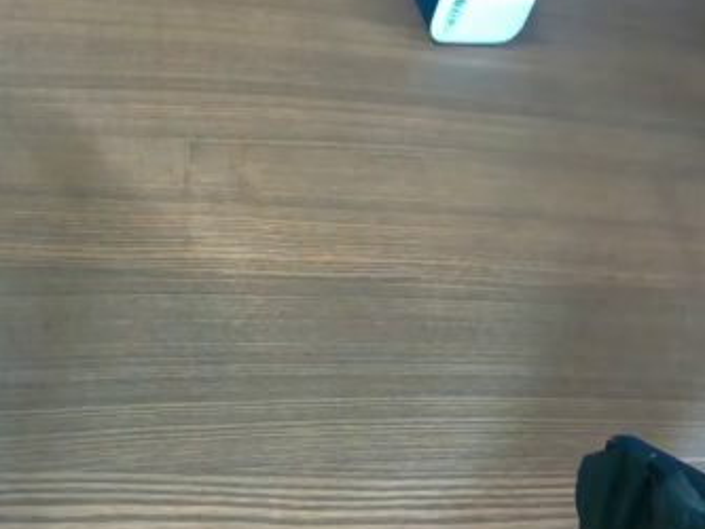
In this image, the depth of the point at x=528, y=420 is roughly 426mm.
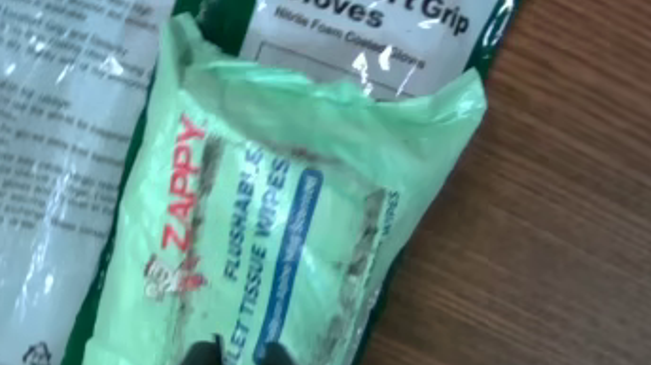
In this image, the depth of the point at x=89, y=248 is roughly 163mm.
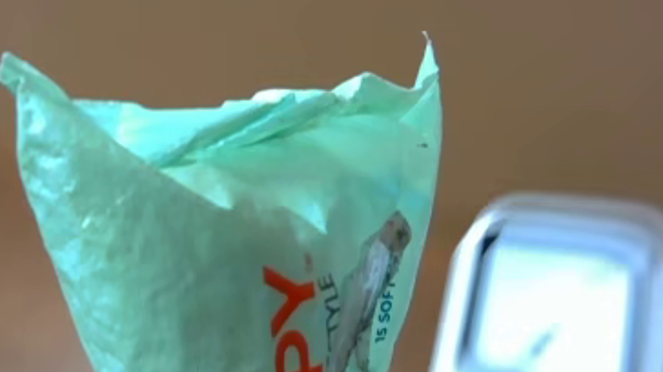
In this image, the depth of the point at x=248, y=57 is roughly 386mm.
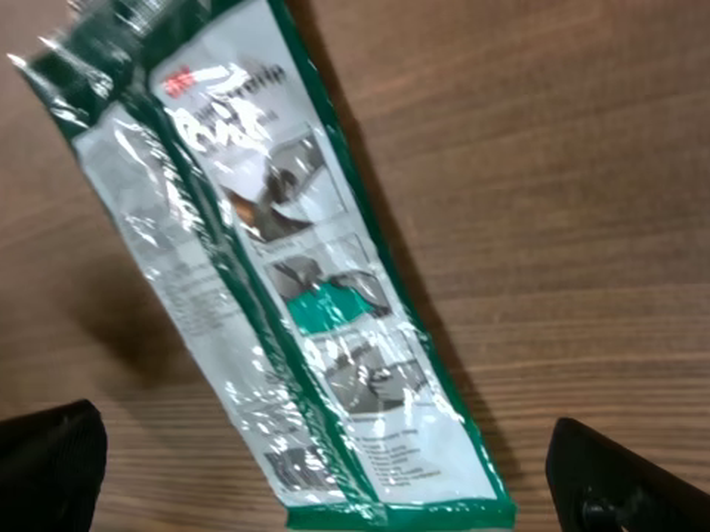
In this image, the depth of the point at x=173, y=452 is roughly 323mm.
